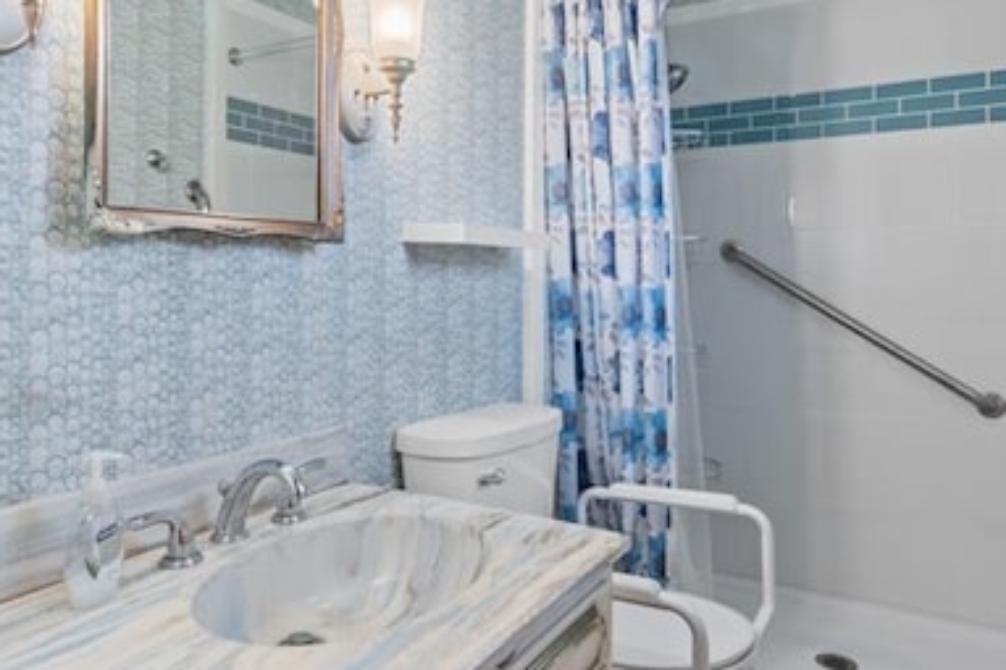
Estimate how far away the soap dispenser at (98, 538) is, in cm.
89.6
